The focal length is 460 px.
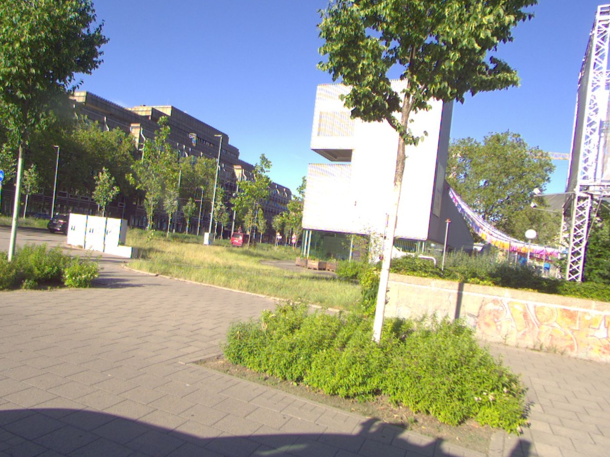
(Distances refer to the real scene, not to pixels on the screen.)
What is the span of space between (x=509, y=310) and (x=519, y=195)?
64991 mm

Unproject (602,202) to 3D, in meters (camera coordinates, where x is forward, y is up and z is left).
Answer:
(16.18, 0.80, -9.73)

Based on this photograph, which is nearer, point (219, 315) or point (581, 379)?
point (581, 379)

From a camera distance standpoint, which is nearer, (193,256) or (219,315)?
(219,315)

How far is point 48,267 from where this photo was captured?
802 cm

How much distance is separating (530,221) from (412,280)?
235 ft

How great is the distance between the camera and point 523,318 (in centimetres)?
818

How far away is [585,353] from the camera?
7.79m

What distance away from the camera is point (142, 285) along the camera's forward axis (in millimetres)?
9446

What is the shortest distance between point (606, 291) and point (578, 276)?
4.34 ft

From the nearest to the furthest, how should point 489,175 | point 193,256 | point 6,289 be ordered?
point 6,289
point 193,256
point 489,175

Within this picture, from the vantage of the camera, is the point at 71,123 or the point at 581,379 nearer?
the point at 581,379

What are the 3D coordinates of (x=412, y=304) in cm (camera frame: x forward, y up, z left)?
(892, -140, -202)

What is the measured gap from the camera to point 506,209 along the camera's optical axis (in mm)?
67967

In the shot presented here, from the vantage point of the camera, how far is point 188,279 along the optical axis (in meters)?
11.3

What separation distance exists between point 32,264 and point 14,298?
140 cm

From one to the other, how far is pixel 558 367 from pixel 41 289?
8.34 m

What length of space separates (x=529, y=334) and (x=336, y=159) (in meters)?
32.4

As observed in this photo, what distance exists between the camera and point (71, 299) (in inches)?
280

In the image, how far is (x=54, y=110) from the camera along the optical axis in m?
8.48

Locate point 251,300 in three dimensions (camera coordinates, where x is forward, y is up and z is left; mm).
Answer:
(9522, -1464, 1140)

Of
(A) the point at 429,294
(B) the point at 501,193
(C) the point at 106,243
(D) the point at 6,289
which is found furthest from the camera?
(B) the point at 501,193

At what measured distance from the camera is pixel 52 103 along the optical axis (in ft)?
27.9
